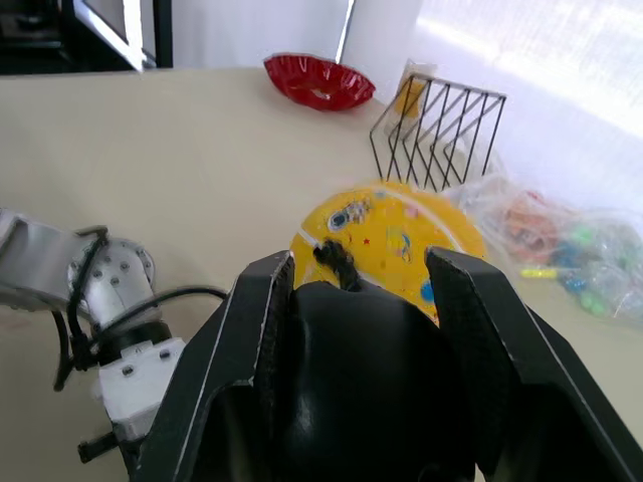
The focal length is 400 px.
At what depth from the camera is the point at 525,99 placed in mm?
743

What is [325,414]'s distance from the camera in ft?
0.216

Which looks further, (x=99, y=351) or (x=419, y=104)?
(x=419, y=104)

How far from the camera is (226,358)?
0.061m

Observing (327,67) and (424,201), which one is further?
(327,67)

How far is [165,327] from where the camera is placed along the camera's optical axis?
290mm

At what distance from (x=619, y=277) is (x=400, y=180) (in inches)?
12.87

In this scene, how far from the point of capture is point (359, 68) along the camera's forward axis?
3.338ft

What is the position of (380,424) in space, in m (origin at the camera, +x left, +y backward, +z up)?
(-0.010, -0.066, -0.031)

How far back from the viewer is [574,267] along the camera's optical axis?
1.708 ft

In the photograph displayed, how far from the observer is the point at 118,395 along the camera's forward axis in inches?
8.27

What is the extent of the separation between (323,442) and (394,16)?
102.1 cm

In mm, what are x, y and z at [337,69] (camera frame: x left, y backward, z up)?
(-36, -905, 392)

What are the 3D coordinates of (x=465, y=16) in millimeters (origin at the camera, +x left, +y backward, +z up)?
(-291, -789, 453)

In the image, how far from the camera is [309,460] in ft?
0.207

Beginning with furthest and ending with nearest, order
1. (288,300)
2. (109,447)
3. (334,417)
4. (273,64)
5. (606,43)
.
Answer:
(273,64)
(606,43)
(109,447)
(288,300)
(334,417)

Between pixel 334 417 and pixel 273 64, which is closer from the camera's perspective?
pixel 334 417

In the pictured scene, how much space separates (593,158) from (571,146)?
0.139 ft

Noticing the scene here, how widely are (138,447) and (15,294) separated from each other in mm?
133

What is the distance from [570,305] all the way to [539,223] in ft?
0.451

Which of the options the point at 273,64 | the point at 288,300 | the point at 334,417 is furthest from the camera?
the point at 273,64

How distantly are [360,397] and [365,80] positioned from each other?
88.8 centimetres

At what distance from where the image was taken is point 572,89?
684 millimetres
